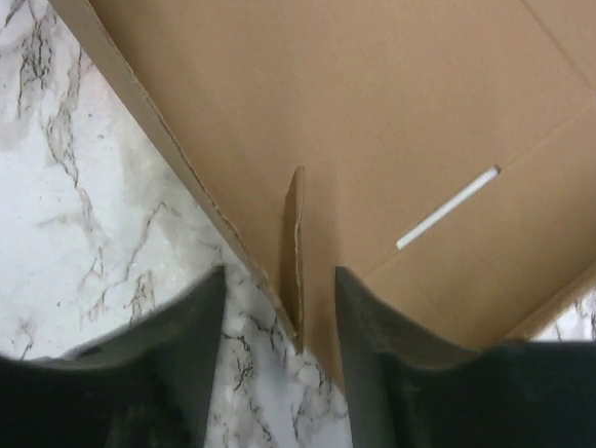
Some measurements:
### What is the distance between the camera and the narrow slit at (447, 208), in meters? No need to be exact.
0.18 m.

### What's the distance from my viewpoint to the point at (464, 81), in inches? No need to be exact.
About 7 in from the camera.

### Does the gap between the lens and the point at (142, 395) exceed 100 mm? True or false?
False.

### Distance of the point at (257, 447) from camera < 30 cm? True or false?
True.

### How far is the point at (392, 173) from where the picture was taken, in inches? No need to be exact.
Maybe 7 in.

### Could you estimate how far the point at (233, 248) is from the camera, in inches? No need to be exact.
It's 7 in away.

